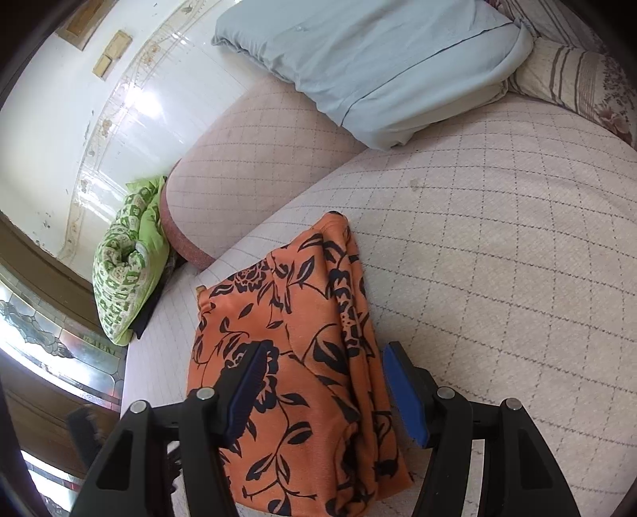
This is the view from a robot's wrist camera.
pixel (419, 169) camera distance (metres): 0.24
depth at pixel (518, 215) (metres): 0.15
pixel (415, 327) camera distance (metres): 0.17
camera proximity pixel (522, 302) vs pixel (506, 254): pixel (522, 302)
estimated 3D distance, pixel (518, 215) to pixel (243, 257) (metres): 0.39
